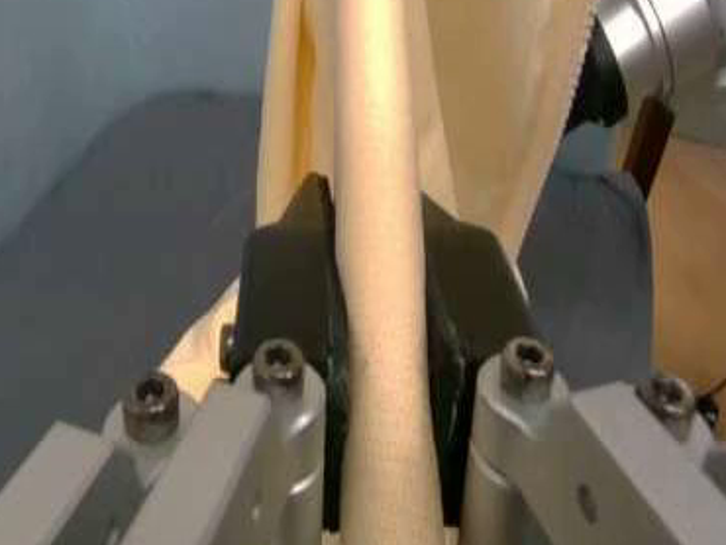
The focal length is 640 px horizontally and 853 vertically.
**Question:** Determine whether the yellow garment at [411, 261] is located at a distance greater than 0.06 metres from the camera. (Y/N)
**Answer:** Y

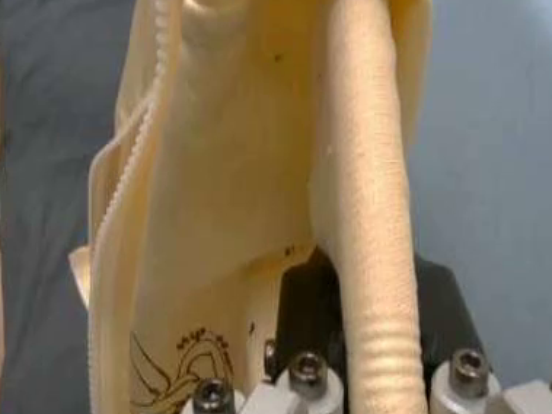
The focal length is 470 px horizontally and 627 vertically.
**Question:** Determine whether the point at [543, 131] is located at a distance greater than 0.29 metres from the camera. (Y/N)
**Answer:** Y

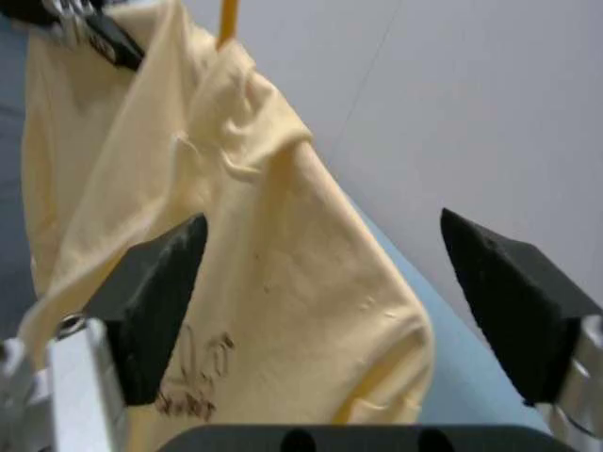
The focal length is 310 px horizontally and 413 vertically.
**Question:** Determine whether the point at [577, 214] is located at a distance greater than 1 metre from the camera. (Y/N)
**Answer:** N

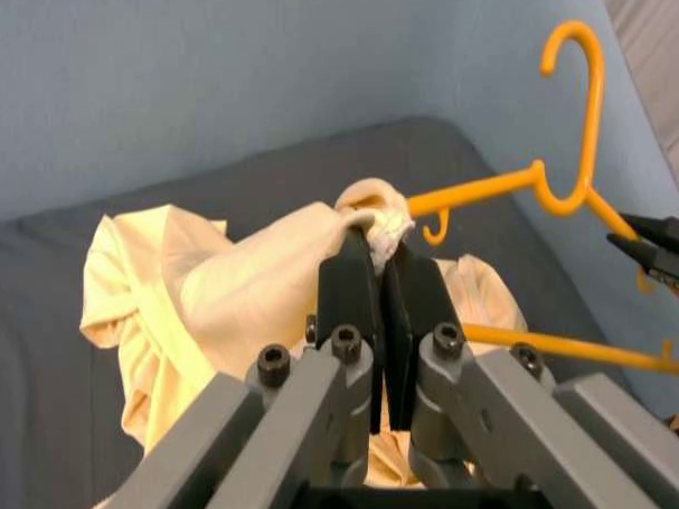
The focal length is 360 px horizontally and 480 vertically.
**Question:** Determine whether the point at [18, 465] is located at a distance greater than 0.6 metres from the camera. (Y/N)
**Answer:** N

